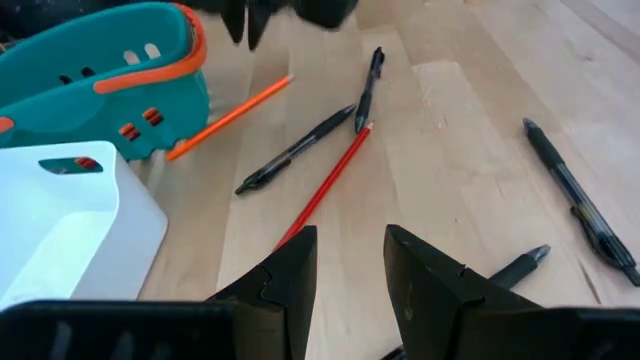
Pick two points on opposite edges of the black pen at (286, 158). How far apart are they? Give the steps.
Physical size: about 14.2 cm
Edge pixels: (238, 194), (355, 107)
Apparent size = sqrt((355 - 238)^2 + (194 - 107)^2) = 146 px
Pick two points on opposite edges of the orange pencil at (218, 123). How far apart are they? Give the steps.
Physical size: about 16.9 cm
Edge pixels: (167, 158), (292, 75)
Apparent size = sqrt((292 - 167)^2 + (158 - 75)^2) = 150 px
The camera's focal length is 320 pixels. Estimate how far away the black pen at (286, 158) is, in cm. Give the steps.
Depth = focal length * physical size / apparent size = 320 * 14.2 / 146 = 31.1 cm
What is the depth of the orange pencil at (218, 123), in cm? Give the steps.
Depth = focal length * physical size / apparent size = 320 * 16.9 / 150 = 36.1 cm
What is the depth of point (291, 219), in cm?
26.1
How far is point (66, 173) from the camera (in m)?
0.274
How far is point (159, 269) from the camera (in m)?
0.254
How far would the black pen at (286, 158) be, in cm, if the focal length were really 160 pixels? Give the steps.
Depth = focal length * physical size / apparent size = 160 * 14.2 / 146 = 15.6 cm
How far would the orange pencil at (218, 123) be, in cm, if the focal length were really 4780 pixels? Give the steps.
Depth = focal length * physical size / apparent size = 4780 * 16.9 / 150 = 538.5 cm
